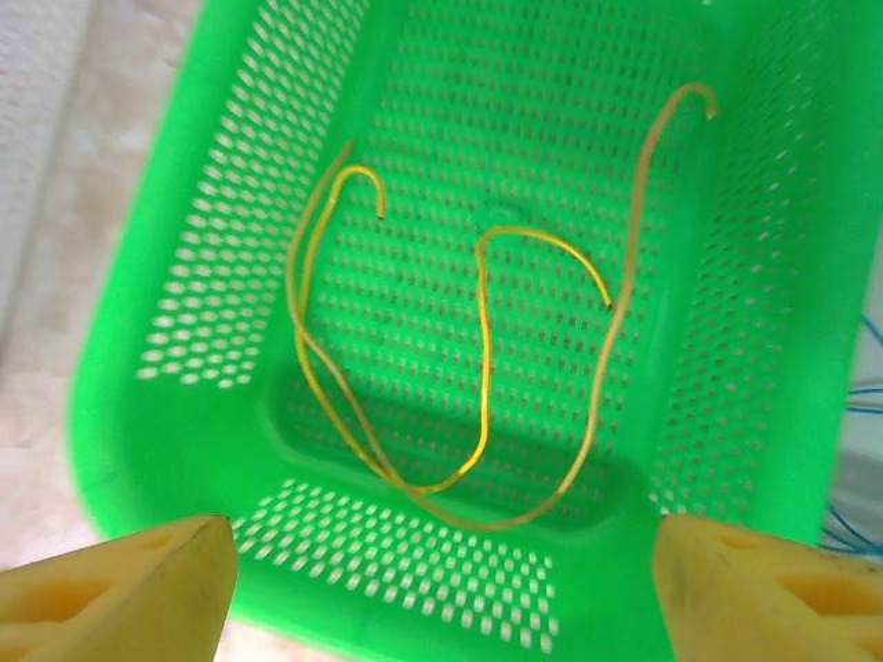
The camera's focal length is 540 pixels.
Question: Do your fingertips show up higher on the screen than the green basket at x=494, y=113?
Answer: No

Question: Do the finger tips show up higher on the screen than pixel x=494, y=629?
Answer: Yes

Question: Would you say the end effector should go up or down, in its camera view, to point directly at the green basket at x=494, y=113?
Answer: Up

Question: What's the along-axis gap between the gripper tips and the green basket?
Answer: 9.9 in

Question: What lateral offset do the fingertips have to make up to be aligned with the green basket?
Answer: Right by 1.2 in

